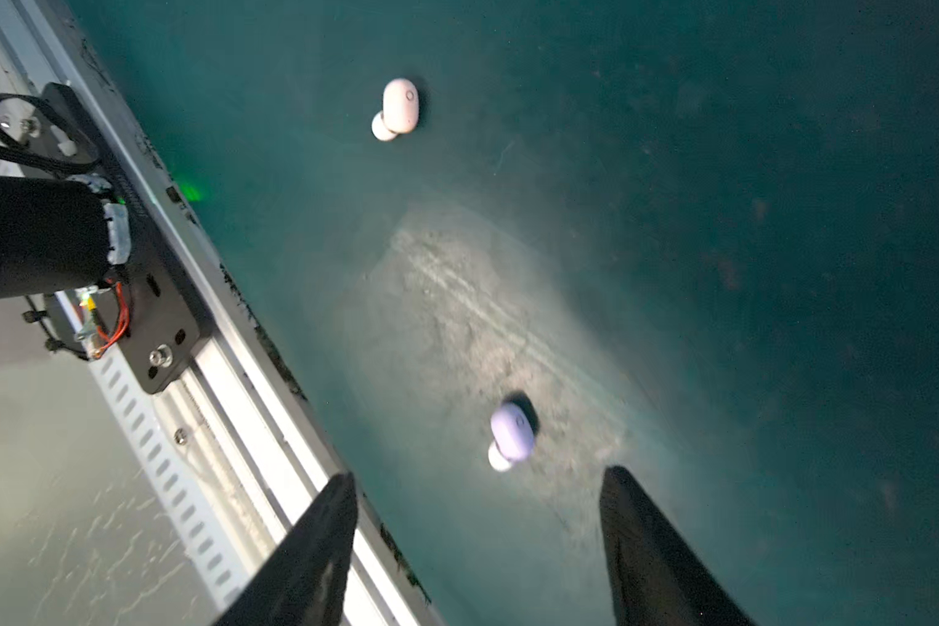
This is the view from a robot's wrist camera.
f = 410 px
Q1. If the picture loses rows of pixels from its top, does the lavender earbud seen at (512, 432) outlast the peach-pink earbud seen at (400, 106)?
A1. yes

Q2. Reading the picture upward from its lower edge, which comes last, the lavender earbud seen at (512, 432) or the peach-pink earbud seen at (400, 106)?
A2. the peach-pink earbud

